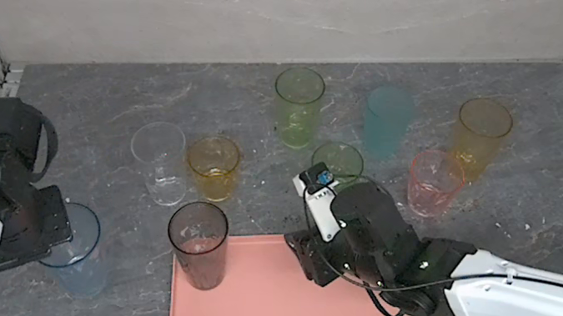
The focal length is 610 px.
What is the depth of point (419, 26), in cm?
120.7
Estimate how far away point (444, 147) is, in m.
1.106
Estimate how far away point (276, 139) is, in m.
1.118
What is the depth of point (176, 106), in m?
1.172
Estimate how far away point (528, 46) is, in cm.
124.9
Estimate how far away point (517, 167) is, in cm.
108.4
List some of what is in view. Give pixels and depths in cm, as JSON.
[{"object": "dark grey tall glass", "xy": [193, 225], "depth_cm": 84.1}, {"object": "green tall glass", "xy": [299, 97], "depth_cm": 100.0}, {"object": "clear short glass", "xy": [158, 147], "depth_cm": 110.7}, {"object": "green short glass", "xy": [344, 162], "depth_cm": 100.8}, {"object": "pink short glass", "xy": [434, 184], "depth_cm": 103.3}, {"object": "yellow short glass", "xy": [214, 167], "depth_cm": 107.9}]
